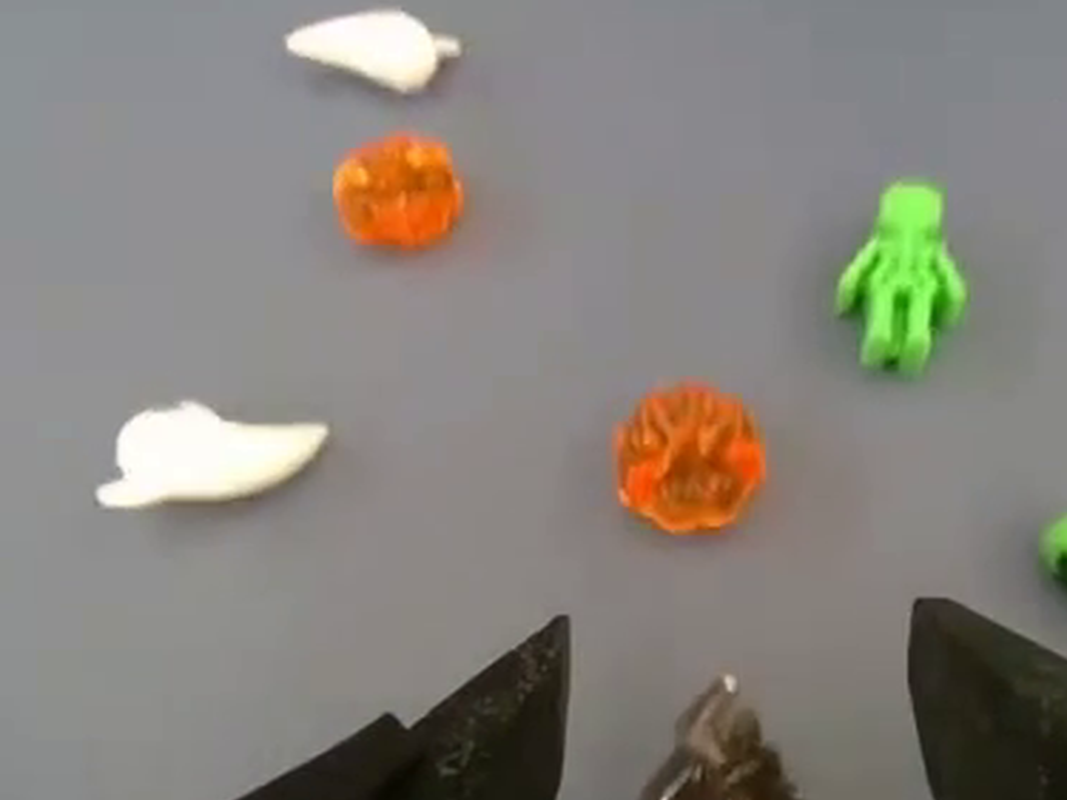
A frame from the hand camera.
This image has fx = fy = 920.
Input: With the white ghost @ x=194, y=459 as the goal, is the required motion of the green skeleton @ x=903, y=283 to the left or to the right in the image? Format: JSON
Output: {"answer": "left"}
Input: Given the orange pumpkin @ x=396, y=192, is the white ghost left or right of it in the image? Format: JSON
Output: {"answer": "left"}
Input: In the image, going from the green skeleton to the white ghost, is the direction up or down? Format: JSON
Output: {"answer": "down"}
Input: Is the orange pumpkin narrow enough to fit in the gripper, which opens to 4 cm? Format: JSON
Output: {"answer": true}
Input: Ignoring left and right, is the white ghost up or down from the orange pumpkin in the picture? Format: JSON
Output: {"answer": "down"}
